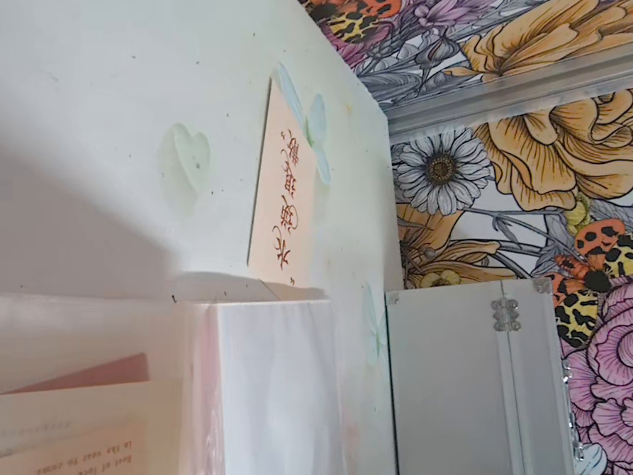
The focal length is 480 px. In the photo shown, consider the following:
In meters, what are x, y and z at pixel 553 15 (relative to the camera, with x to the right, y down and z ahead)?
(0.228, -0.208, 0.573)

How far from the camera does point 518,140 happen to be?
29.03 inches

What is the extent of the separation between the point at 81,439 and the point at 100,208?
0.276 ft

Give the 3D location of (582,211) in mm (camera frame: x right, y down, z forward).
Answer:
(320, -26, 703)

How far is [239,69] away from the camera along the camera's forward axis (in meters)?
0.310

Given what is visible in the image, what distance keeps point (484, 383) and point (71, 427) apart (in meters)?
0.491

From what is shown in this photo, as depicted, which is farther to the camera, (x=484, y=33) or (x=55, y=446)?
(x=484, y=33)

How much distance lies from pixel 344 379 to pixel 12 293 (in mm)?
329

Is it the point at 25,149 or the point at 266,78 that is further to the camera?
the point at 266,78

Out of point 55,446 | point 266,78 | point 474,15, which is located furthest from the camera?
point 474,15

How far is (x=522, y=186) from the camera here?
2.394ft

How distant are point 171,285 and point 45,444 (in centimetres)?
10.0

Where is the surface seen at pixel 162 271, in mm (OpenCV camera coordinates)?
(-71, 15, 208)

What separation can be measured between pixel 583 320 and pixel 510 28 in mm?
345

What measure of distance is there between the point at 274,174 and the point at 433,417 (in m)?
0.349

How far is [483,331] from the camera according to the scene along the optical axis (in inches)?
21.97

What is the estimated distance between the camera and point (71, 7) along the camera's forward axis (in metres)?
0.176

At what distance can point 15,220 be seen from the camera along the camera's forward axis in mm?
139

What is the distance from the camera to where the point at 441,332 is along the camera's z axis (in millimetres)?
573

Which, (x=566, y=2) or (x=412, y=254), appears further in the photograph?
(x=412, y=254)

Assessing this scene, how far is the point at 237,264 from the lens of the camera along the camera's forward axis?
0.275m

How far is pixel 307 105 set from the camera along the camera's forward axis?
0.423 metres

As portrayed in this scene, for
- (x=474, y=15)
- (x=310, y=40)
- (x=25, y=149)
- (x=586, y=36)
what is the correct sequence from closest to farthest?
1. (x=25, y=149)
2. (x=310, y=40)
3. (x=474, y=15)
4. (x=586, y=36)
